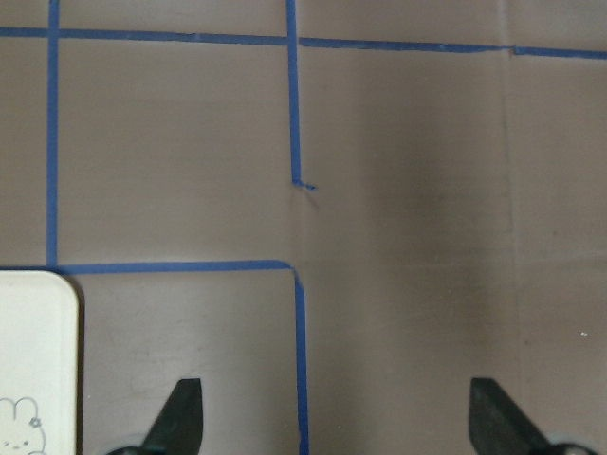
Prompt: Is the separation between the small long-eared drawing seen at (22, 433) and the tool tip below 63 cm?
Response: yes

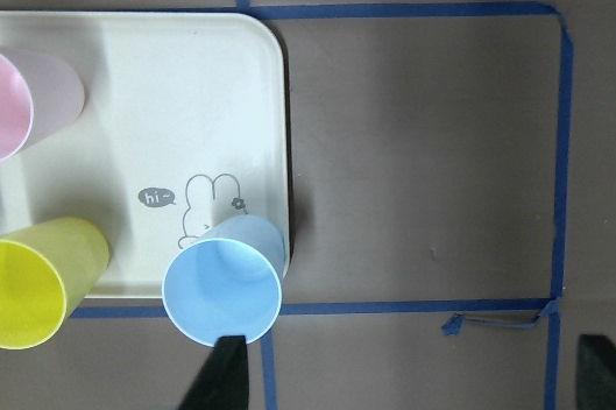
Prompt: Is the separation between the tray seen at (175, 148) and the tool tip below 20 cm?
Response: no

